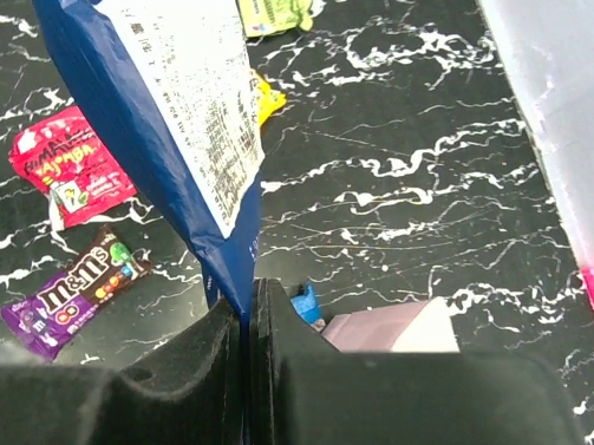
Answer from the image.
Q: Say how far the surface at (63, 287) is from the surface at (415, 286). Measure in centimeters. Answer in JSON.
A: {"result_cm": 35.8}
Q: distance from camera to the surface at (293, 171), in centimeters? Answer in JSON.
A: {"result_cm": 50.9}
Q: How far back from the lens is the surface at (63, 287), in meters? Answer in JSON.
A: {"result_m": 0.402}
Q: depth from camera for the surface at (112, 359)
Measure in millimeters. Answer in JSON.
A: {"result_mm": 418}
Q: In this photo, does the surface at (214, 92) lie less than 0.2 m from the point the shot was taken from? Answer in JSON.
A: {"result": true}
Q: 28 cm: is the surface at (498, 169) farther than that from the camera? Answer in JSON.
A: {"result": true}
